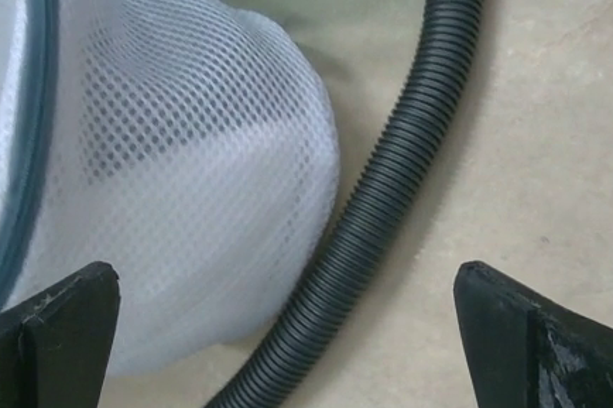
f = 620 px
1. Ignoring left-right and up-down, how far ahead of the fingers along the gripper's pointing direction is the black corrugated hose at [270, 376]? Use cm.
3
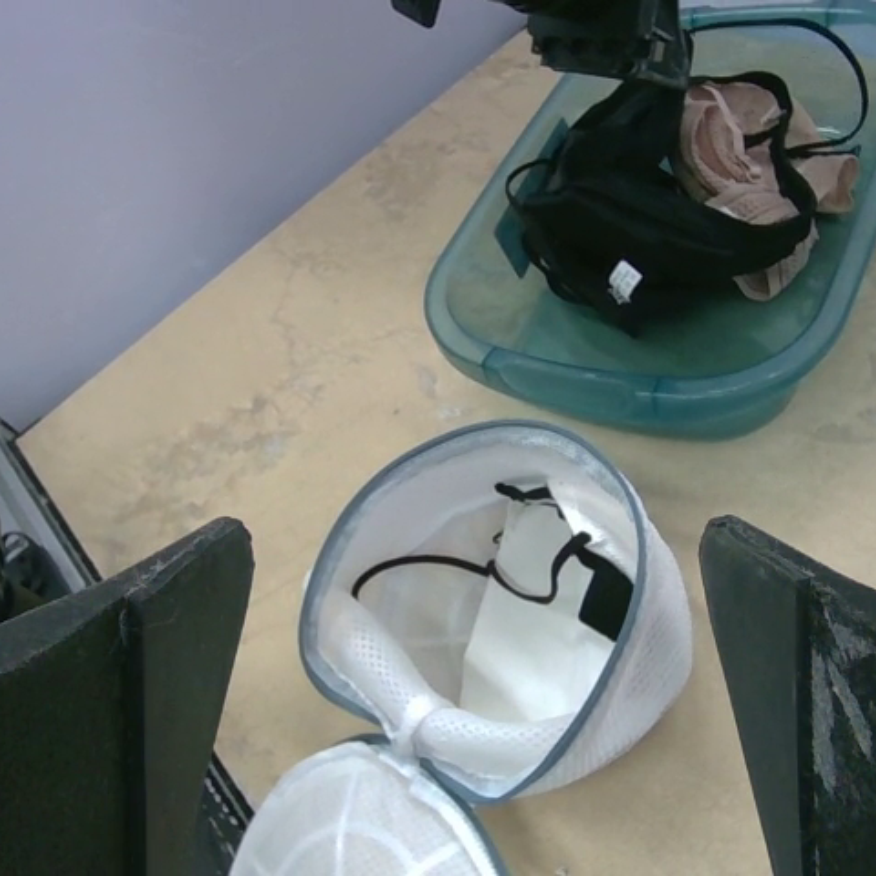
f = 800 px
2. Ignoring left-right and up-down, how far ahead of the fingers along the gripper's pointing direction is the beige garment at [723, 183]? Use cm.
35
